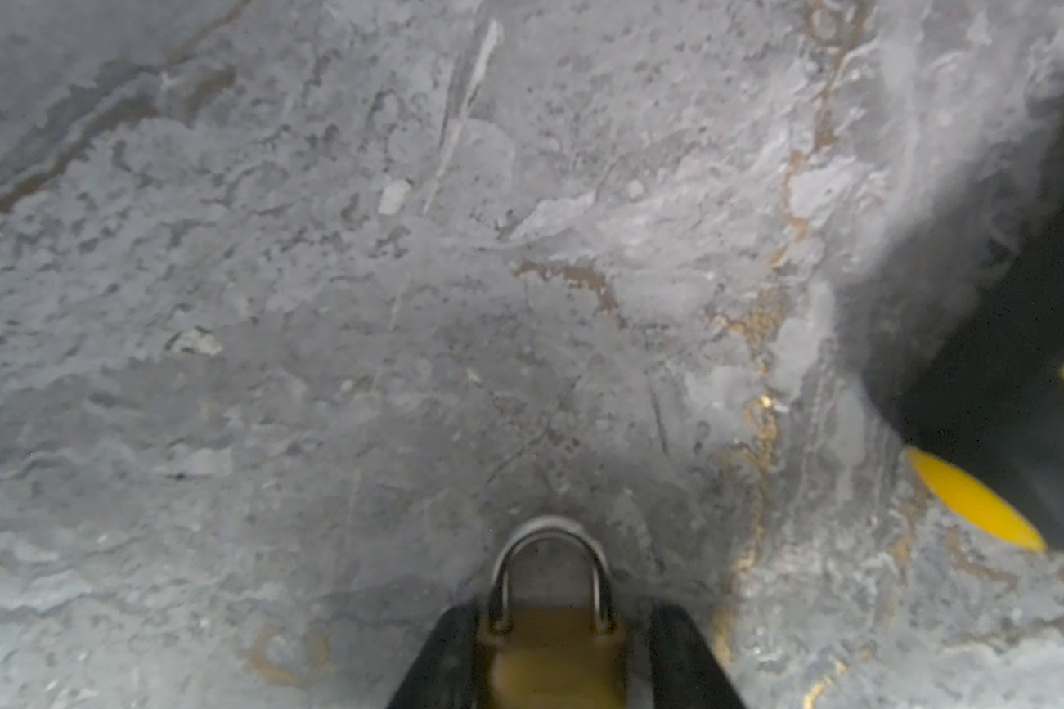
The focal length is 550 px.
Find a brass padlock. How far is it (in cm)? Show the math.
Location: (550, 653)
Opposite edges: (478, 656), (624, 656)
Size in pixels = 624 − 478 = 146 px
True size ≈ 2.4 cm
Depth = focal length × true size / size in pixels = 550 × 2.4 / 146 = 9.0 cm
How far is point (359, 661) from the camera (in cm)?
9.8
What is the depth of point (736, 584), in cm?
9.5
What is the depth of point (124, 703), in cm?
10.0
